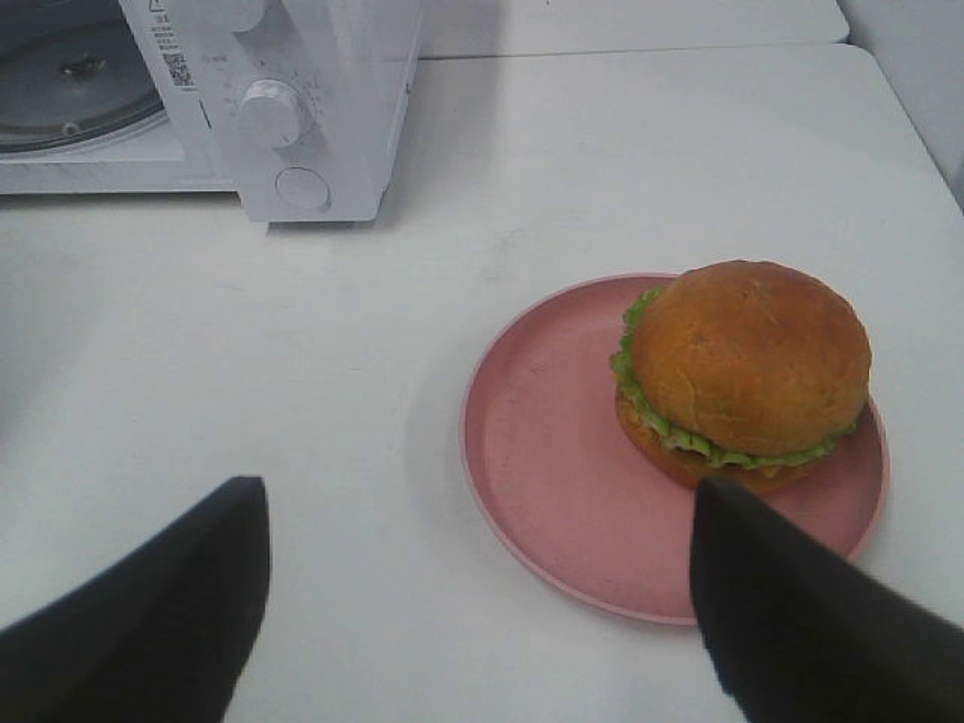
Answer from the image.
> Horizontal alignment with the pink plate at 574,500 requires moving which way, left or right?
right
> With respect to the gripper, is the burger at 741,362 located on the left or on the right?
right
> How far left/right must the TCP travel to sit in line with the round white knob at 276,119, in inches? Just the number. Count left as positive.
+4.6
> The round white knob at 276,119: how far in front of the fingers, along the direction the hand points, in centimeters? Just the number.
36.8
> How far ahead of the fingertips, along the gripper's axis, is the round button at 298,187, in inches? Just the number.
16.2
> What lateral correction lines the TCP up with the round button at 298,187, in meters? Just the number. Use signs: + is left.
+0.116
